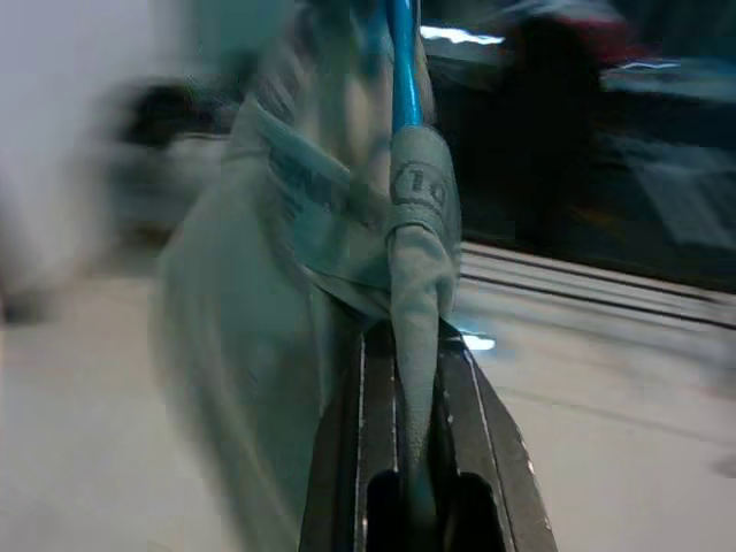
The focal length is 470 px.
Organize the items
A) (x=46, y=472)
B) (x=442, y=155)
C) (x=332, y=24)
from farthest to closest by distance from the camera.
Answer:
1. (x=46, y=472)
2. (x=332, y=24)
3. (x=442, y=155)

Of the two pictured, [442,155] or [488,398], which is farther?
[442,155]

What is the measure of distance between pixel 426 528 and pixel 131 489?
920 mm

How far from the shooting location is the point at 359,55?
135 mm

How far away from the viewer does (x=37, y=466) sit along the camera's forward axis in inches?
32.12

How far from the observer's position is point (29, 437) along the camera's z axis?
0.838 metres

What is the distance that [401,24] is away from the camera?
0.418ft

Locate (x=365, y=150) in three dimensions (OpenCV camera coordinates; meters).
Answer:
(-0.002, -0.034, 0.126)

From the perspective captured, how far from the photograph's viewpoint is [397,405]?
0.070 metres

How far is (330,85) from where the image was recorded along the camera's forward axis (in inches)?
5.40

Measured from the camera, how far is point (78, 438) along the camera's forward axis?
0.843 meters

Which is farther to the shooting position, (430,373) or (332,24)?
(332,24)

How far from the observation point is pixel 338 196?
0.124 meters

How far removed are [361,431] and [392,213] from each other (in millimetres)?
44

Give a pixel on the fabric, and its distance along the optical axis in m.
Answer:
[414, 289], 0.081 m

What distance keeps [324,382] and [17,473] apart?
0.987m

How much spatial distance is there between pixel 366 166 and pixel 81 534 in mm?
929

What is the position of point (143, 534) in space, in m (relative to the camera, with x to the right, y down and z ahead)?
(-0.382, 0.434, 0.770)
